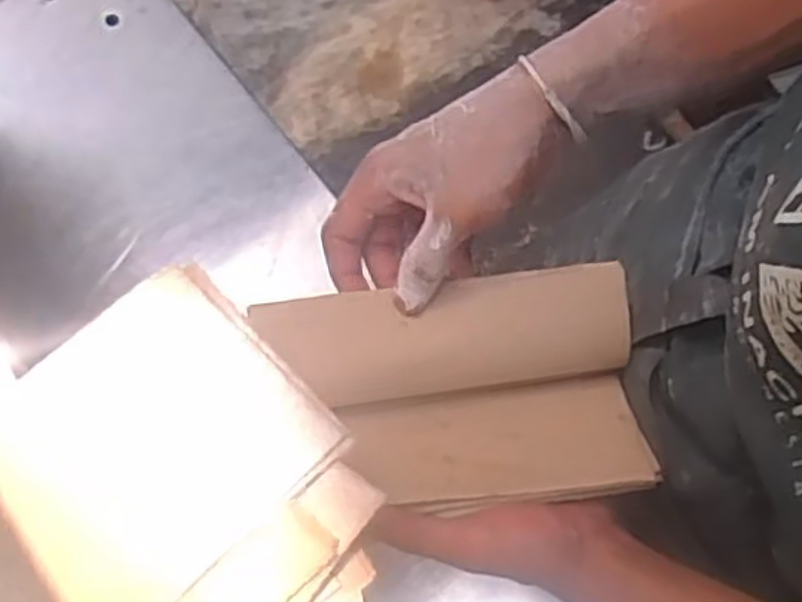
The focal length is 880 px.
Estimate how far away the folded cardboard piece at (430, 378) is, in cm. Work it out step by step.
Endpoints: (247, 321), (625, 276)
Real size ≈ 19.4 cm
Size in the image = sqrt((625 - 247)^2 + (321 - 276)^2) = 381 px
Depth = focal length * real size / size in the image = 880 * 19.4 / 381 = 44.8 cm
